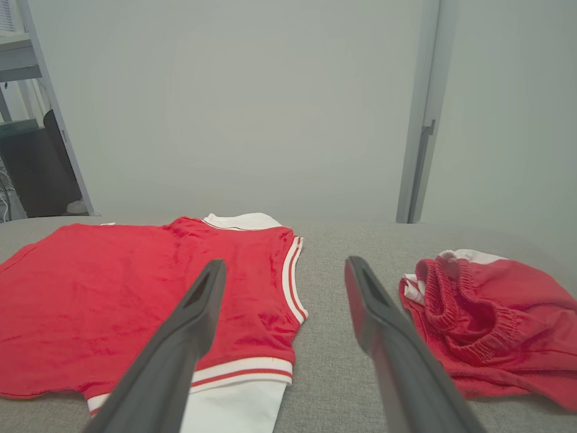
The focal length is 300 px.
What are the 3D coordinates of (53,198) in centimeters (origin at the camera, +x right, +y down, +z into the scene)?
(-130.4, -10.0, 160.5)

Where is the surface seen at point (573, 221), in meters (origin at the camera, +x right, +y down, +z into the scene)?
(0.729, 0.011, 0.755)

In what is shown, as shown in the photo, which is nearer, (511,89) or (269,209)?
(511,89)

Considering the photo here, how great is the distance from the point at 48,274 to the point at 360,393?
40.1 centimetres

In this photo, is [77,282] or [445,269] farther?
[77,282]

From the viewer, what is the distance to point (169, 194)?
0.907 meters

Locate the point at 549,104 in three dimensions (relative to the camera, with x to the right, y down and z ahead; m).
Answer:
(0.573, -0.247, 0.668)

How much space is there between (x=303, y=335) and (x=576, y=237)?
0.896 m

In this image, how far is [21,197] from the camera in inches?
54.73

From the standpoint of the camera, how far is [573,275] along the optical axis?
1.236ft

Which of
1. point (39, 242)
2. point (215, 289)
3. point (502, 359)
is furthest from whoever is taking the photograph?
point (39, 242)

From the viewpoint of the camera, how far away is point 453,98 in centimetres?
69.6

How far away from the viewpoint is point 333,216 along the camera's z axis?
0.850 meters

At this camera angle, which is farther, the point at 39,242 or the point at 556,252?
the point at 556,252

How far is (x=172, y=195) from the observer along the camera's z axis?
90.8 centimetres

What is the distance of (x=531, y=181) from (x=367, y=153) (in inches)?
15.83

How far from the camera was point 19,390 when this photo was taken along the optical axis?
8.79 inches

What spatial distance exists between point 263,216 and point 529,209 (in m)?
0.691

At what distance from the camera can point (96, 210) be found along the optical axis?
98.1 cm

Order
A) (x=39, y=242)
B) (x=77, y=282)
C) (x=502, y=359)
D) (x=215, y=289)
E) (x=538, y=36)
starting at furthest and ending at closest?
(x=538, y=36) > (x=39, y=242) > (x=77, y=282) > (x=502, y=359) > (x=215, y=289)

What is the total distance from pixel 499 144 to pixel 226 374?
2.594 feet

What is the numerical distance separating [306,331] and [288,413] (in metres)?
0.078

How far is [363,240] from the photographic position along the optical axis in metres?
0.449
